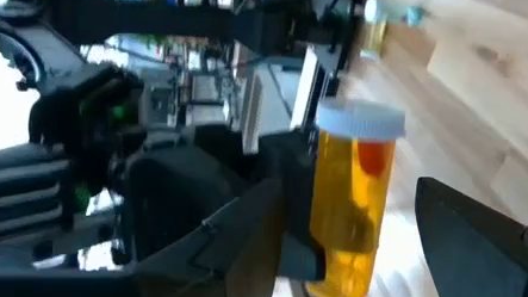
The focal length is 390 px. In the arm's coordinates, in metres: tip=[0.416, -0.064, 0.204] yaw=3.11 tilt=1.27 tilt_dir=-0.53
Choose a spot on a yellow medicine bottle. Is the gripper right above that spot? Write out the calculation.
Yellow medicine bottle: at (362, 166)
Going straight down, the gripper lands: right of the picture
Error right in the picture: about 0.001 m
Error up in the picture: about 0.008 m
Picture right, in the arm's axes = (cos(yaw), sin(yaw)) = (cos(3.11), sin(3.11)) = (-1.000, 0.032)
Picture up, in the arm's axes = (-sin(yaw), cos(yaw)) = (-0.032, -1.000)
Move = error right * picture right + error up * picture up = 0.001 * (-1.000, 0.032) + 0.008 * (-0.032, -1.000) = (-0.001, -0.008) m
New position = tip + move = (0.416, -0.064) + (-0.001, -0.008) = (0.415, -0.072) m
Length of the move = sqrt((-0.001)^2 + (-0.008)^2) = 0.008 m
Lined up (within 0.02 m)? 0.008 < 0.02, so yes
